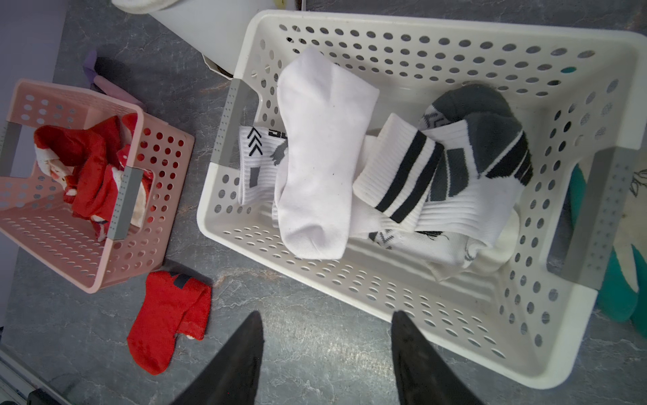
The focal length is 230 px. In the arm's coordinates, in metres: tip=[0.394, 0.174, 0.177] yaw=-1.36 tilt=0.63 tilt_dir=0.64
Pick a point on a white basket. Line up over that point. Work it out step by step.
White basket: pixel (385, 298)
Going straight down, the gripper lands at: (367, 264)
Error right in the picture ≈ 0.020 m
Error up in the picture ≈ -0.017 m
Picture right, in the arm's axes = (cos(yaw), sin(yaw)) = (cos(-1.36), sin(-1.36)) = (0.209, -0.978)
Picture up, in the arm's axes = (-sin(yaw), cos(yaw)) = (0.978, 0.209)
Move = error right * picture right + error up * picture up = 0.020 * (0.209, -0.978) + (-0.017) * (0.978, 0.209) = (-0.012, -0.023) m
Goal = tip + move = (0.394, 0.174) + (-0.012, -0.023) = (0.382, 0.151) m
Length of the move = sqrt((-0.012)^2 + (-0.023)^2) = 0.026 m
Lined up before the move (within 0.02 m)? 0.026 >= 0.02, so no
